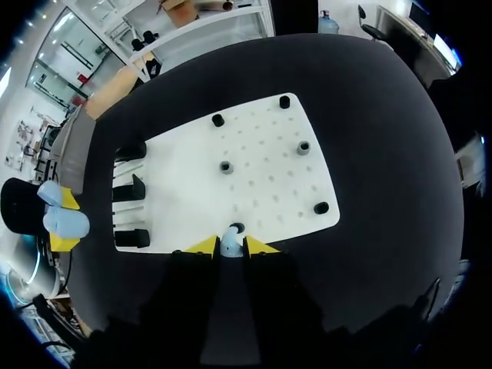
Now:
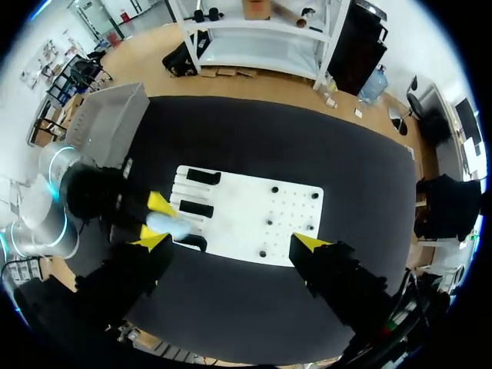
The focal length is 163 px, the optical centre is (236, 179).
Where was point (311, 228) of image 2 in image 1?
[305, 147]
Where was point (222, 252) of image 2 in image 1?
[175, 244]
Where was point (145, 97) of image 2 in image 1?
[91, 119]
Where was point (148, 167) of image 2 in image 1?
[96, 177]
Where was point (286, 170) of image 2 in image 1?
[230, 96]
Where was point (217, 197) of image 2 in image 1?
[151, 168]
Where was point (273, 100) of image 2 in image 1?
hidden
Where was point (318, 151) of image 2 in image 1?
[267, 64]
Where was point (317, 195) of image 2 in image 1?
[288, 101]
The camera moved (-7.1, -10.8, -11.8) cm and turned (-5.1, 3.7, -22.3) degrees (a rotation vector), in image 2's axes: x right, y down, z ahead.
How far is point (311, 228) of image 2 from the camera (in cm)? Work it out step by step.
Same point in image 1: (305, 147)
Lens distortion: too large to triangulate
Depth by eye ≈ 26.6 cm
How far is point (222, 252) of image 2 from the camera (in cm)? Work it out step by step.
Same point in image 1: (175, 244)
Lens distortion: too large to triangulate
Depth by eye ≈ 27.9 cm
